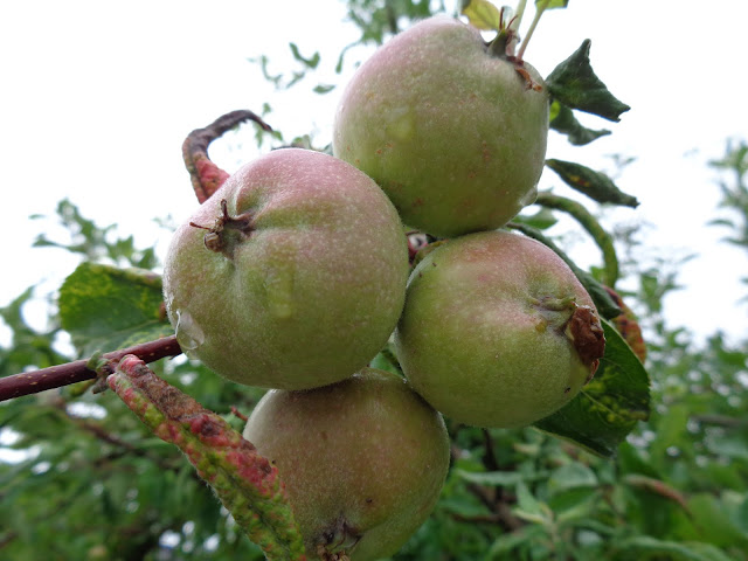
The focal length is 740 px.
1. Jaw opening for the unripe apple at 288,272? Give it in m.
about 0.049 m
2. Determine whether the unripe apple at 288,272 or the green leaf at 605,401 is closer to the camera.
the unripe apple
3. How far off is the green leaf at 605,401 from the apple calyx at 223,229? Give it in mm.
about 111 mm
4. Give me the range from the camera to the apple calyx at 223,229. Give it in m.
about 0.141 m
